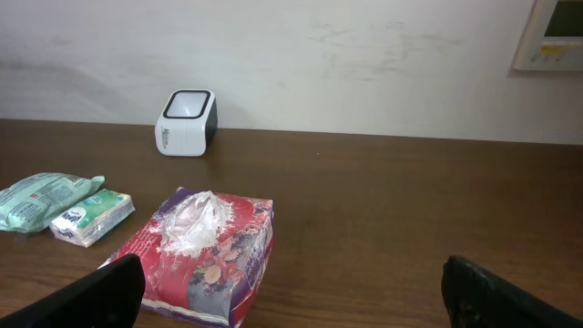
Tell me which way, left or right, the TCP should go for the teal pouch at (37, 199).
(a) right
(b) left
b
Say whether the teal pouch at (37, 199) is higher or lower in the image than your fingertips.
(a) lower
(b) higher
b
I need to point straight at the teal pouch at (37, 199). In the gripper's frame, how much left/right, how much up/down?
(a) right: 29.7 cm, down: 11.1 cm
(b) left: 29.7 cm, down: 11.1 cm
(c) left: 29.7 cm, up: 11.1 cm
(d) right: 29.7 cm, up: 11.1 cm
b
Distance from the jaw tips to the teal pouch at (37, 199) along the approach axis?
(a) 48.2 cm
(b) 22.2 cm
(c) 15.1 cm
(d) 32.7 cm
b
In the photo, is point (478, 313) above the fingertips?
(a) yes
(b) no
b
